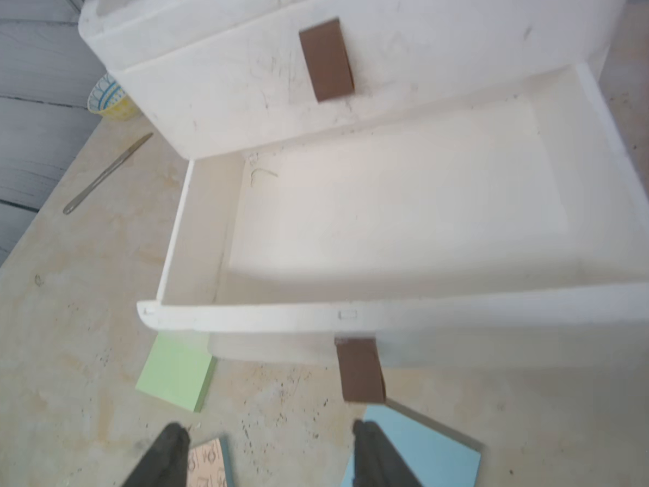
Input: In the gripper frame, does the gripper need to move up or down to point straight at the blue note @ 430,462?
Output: down
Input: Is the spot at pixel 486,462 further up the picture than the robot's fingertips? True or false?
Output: False
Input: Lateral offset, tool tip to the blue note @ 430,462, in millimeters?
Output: right by 98
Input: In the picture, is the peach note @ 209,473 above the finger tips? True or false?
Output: False
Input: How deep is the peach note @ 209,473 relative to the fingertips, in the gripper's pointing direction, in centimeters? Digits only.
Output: 11.6
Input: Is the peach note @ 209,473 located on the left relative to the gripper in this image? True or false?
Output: True
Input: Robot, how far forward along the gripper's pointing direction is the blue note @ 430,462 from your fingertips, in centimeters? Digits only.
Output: 8.6
